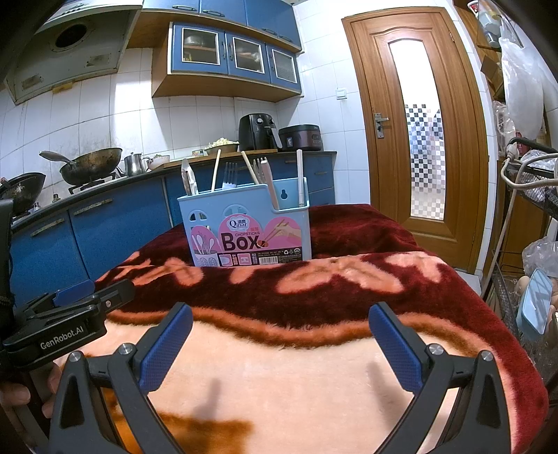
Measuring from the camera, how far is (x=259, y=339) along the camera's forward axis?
0.163 meters

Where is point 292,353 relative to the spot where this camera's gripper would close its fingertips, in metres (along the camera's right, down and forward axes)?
(0.008, 0.047, 0.015)

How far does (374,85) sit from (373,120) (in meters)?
0.272

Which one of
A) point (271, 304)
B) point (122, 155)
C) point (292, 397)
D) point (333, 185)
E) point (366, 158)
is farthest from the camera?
point (333, 185)

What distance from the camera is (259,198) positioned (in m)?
0.271

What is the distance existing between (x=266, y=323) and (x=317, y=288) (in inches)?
2.76

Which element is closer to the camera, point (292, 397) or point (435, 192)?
point (292, 397)

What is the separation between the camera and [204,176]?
0.803 m

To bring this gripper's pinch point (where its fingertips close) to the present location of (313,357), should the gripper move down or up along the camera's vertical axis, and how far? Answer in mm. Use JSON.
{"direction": "down", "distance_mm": 47}

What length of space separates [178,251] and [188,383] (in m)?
0.321

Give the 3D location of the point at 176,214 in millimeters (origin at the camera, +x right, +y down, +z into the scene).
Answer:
(-395, -107, 744)

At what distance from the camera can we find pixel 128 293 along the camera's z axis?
0.144 m

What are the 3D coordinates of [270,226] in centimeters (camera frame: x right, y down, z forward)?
(-1.2, -2.1, 28.3)

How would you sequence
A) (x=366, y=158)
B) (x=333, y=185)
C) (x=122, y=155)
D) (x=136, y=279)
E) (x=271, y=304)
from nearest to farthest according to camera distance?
1. (x=271, y=304)
2. (x=136, y=279)
3. (x=122, y=155)
4. (x=366, y=158)
5. (x=333, y=185)

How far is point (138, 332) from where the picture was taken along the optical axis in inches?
6.82

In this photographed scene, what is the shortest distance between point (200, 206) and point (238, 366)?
222 mm

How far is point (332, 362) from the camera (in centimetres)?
13.1

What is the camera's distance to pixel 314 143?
1.399 m

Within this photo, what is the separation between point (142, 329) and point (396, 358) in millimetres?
226

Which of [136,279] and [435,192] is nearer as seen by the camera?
[136,279]

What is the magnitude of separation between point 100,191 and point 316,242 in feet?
2.254

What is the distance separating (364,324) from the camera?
0.159 meters

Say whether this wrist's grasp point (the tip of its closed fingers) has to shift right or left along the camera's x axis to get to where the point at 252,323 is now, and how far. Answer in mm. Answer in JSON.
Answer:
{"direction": "left", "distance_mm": 26}

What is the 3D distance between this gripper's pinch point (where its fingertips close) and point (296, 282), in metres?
0.113

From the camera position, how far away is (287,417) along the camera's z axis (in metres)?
0.094

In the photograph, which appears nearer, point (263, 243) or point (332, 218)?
point (263, 243)

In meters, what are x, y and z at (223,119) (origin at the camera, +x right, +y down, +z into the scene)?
(-0.404, -0.881, 1.313)
